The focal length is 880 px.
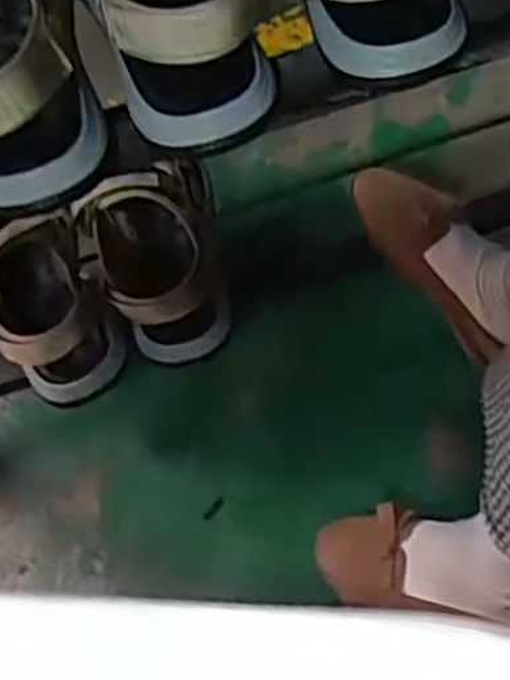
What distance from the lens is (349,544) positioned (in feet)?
2.57

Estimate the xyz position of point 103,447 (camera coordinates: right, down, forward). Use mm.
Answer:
(-151, 108, 918)

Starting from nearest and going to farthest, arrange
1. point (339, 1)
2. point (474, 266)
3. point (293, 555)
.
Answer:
point (339, 1)
point (474, 266)
point (293, 555)

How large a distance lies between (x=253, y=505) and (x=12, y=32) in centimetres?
50.2

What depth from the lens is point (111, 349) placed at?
0.79 metres

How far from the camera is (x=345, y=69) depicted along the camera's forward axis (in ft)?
1.74

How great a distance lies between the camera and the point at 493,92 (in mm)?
941

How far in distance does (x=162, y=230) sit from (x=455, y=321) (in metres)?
0.28

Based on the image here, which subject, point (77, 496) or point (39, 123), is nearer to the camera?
point (39, 123)

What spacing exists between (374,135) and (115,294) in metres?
0.39

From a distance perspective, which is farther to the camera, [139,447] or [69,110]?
[139,447]

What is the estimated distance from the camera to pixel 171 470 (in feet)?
2.93

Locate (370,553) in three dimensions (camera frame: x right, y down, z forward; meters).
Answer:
(0.100, 0.182, 0.772)

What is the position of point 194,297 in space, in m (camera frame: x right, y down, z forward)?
(-0.052, -0.037, 0.772)

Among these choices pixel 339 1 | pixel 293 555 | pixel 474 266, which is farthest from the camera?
pixel 293 555

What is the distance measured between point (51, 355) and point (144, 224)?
6.22 inches

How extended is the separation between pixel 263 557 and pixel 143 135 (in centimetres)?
46.6

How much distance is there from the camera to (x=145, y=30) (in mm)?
482

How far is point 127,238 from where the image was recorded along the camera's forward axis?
82.4 cm

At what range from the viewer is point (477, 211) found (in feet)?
2.73

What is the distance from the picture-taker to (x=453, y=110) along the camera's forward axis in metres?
0.97

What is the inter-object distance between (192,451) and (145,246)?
0.711ft

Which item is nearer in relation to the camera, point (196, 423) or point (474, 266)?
point (474, 266)
